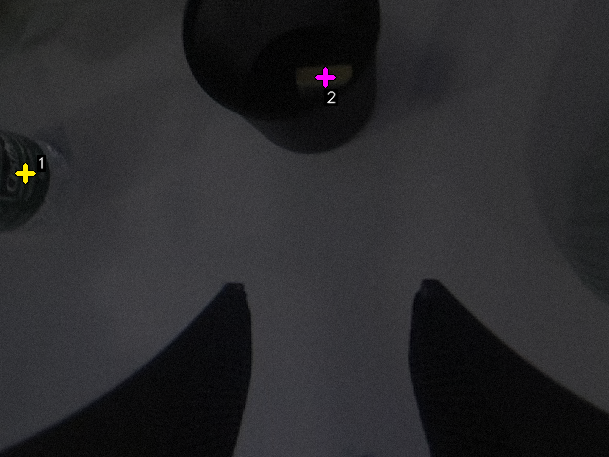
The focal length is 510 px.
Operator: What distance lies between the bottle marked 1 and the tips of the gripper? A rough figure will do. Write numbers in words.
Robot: two hundred twenty-three millimetres
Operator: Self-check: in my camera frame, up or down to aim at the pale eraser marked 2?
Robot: up
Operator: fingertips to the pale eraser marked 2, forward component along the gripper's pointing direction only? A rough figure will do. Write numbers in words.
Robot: one hundred eighty millimetres
